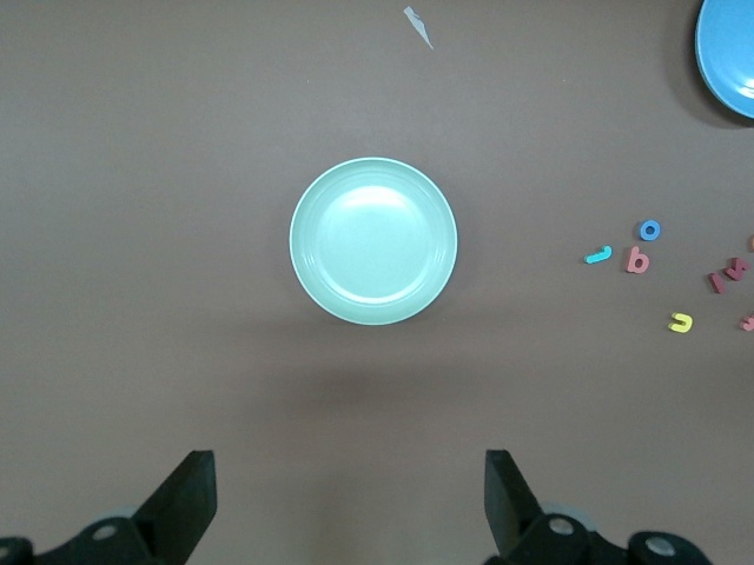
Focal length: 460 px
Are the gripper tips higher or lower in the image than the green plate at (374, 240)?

In the image, the gripper tips appear lower than the green plate at (374, 240).

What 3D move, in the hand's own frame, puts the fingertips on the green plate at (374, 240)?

Should be 0.2 cm to the right, 8.5 cm up and 40.2 cm forward.

